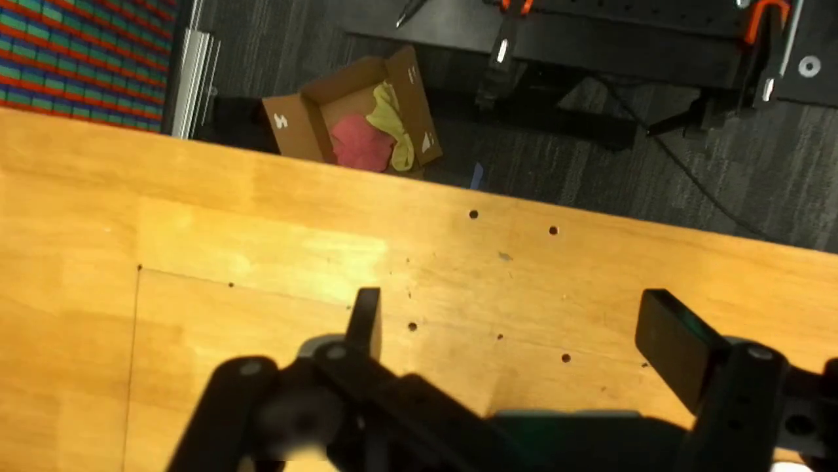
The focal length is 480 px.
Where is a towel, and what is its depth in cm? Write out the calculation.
Pixel: (385, 118)
Endpoints: (375, 89), (403, 170)
Span in pixels = sqrt((403 - 375)^2 + (170 - 89)^2) = 86 px
Actual span ≈ 24.6 cm
Distance from the camera = focal length * actual span / span in pixels = 480 * 24.6 / 86 = 137.3 cm
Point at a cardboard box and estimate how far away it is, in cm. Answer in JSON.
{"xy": [304, 113], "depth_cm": 123.6}
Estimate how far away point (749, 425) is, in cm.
8.4
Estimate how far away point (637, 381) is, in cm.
48.7
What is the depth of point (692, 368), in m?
0.129
